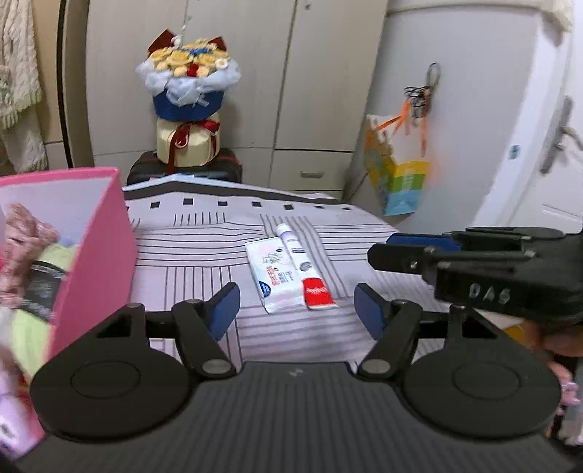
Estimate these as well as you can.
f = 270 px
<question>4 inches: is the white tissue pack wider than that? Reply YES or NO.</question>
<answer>NO.</answer>
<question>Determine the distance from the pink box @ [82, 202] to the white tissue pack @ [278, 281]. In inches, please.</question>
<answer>My estimate is 9.0 inches.</answer>
